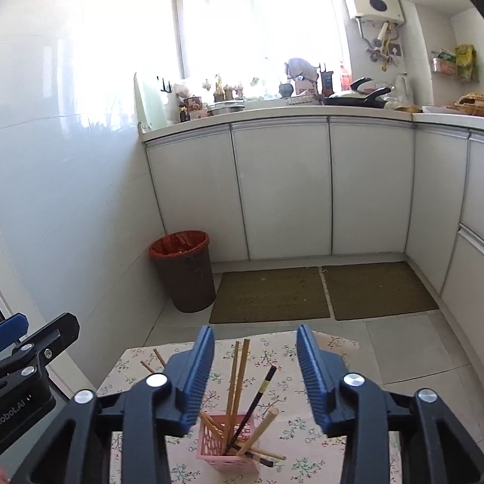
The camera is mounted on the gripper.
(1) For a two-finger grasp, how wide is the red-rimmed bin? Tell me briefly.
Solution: Maybe 219 millimetres.
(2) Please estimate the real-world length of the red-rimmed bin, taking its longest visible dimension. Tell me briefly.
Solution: 367 millimetres, roughly.
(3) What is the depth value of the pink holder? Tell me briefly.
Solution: Roughly 298 millimetres.
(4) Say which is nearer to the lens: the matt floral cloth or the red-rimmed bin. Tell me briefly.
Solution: I'd say the matt floral cloth.
